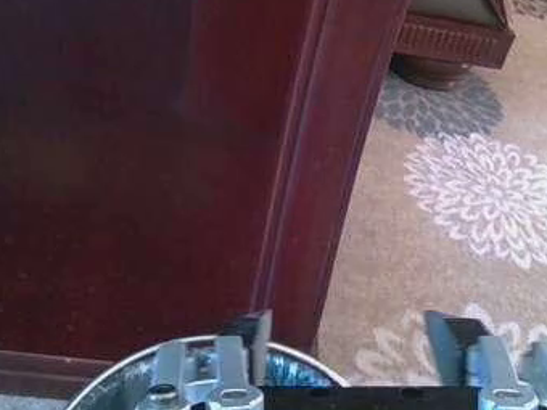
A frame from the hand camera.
For this photo, is the surface at (460, 203) or the surface at (63, 380) closer to the camera?
the surface at (63, 380)
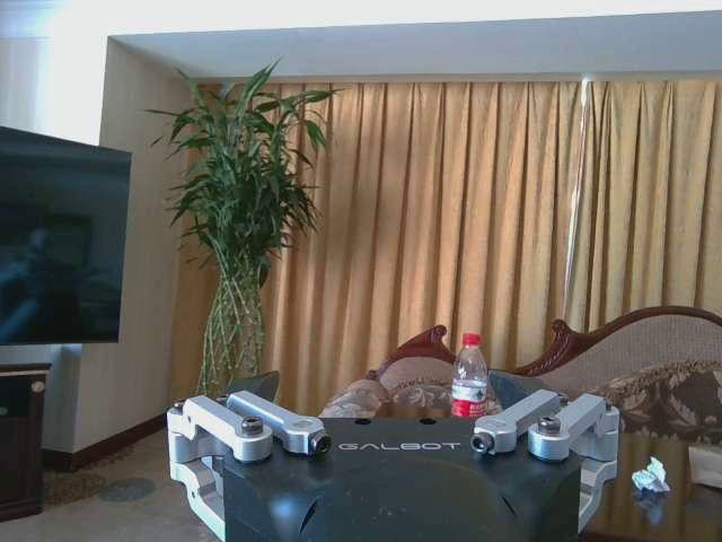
For this photo, is the surface at (98, 108) or the surface at (415, 125) closer to the camera?
the surface at (98, 108)
